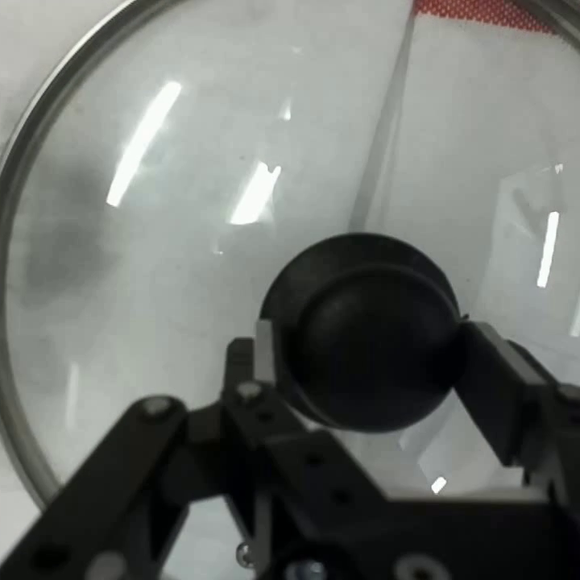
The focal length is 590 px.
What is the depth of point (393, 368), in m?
0.15
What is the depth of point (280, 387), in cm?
15.5
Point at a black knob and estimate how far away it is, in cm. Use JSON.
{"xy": [375, 346], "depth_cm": 14.8}
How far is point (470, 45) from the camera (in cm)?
19.4
